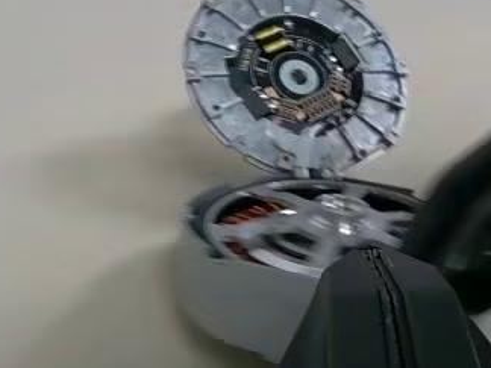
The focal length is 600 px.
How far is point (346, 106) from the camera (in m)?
0.237
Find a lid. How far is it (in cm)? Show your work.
Location: (296, 77)
Opposite edges: (208, 123), (378, 26)
Size in pixels = √((378 - 208)² + (123 - 26)²) = 196 px
Physical size ≈ 7.9 cm
Depth = focal length × physical size / size in pixels = 600 × 7.9 / 196 = 24.2 cm
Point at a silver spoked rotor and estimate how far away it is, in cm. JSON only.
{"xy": [288, 224], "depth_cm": 17.2}
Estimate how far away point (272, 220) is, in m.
0.172
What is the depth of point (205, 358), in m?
0.169
